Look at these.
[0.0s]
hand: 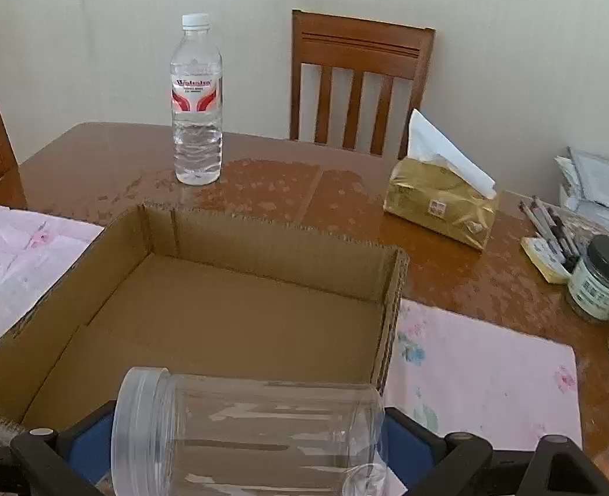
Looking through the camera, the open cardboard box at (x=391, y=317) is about 12 inches away.
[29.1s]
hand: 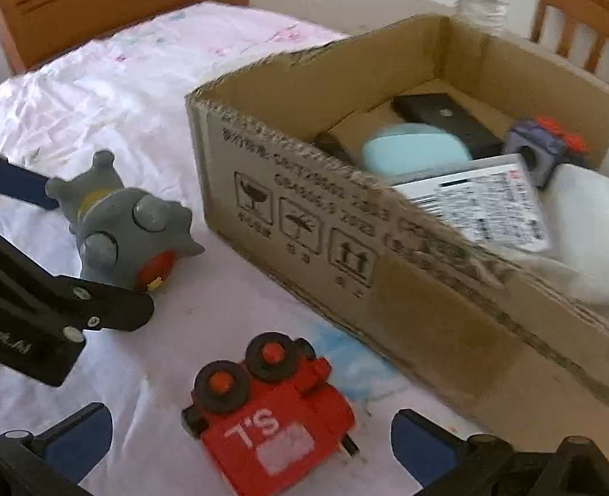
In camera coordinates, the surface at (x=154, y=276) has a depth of 7 inches.
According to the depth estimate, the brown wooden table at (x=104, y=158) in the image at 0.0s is 24 inches from the camera.
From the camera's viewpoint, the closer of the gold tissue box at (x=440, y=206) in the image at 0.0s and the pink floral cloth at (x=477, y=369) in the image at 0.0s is the pink floral cloth.
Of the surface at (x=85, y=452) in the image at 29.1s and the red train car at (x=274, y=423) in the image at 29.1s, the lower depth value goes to the surface at (x=85, y=452) in the image at 29.1s.
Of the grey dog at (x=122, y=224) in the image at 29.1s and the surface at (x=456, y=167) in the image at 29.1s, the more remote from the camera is the surface at (x=456, y=167) in the image at 29.1s.
